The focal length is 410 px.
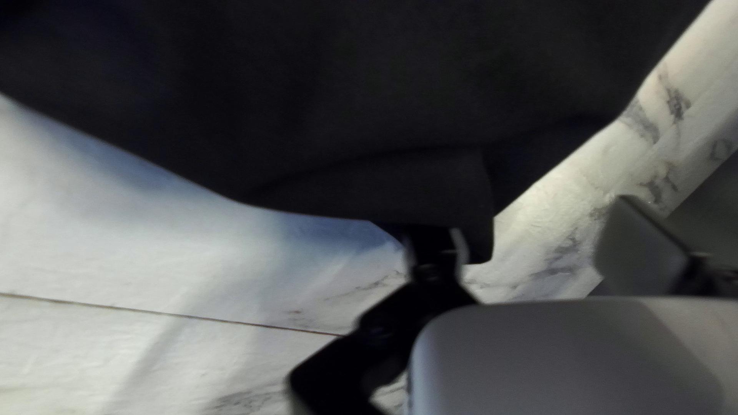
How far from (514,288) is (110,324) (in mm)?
243

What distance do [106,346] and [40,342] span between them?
1.7 centimetres

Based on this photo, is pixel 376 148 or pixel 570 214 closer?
pixel 376 148

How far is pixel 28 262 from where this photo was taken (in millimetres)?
98

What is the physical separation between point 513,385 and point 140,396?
0.455 ft

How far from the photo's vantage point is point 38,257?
0.10m

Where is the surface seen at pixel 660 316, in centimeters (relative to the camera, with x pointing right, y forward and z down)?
(5.4, 7.4, 2.0)

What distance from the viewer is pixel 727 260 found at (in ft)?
1.21

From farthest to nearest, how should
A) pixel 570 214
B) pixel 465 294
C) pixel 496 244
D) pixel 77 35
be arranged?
pixel 570 214 → pixel 496 244 → pixel 465 294 → pixel 77 35

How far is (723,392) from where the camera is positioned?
0.199 feet

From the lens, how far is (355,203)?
11.3cm

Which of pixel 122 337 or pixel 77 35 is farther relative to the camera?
pixel 122 337

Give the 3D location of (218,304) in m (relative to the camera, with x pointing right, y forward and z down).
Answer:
(-0.049, 0.140, 0.033)

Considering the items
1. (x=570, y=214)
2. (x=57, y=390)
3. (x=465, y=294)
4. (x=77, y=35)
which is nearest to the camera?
(x=77, y=35)

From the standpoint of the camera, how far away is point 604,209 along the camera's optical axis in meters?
0.29

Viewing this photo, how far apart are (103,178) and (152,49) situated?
0.123 ft

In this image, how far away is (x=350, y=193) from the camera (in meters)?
0.11

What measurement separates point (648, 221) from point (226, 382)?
16.6 centimetres

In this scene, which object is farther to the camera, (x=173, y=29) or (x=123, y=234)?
(x=123, y=234)

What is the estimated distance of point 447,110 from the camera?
0.11 meters

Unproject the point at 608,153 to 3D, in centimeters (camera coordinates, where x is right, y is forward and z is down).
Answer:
(14.5, 23.6, -3.2)

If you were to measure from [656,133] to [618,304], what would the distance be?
0.23 m

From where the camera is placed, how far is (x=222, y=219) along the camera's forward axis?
0.392 ft
